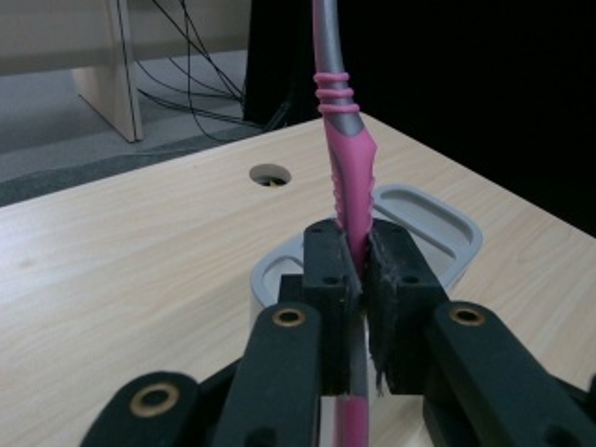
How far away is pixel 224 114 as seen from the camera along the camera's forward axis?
6.235 feet

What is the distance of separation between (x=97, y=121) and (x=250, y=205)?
1607 mm

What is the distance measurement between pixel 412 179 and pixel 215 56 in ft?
5.703

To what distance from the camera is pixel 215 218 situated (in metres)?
0.404

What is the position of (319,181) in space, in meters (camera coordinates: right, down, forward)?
(0.026, -0.050, 0.482)

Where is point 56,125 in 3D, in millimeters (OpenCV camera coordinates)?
(-978, -398, 1693)

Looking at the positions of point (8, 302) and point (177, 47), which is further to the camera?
point (177, 47)

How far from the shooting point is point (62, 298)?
31.1 centimetres

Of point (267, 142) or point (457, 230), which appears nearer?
point (457, 230)

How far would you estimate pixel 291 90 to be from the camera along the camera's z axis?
1.522 metres

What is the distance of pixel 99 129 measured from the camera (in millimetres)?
1721

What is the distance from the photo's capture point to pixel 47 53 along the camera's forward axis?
131.1 centimetres

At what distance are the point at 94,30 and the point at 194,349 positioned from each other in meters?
1.422

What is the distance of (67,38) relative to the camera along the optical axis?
1.325 meters

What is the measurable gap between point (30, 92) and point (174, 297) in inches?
79.29

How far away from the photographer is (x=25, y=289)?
313 millimetres

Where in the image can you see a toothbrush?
(347, 159)

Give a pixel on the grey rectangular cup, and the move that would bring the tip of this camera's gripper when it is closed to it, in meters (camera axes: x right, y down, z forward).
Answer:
(429,218), offset (0.073, -0.011, 0.158)

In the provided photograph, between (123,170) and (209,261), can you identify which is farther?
(123,170)
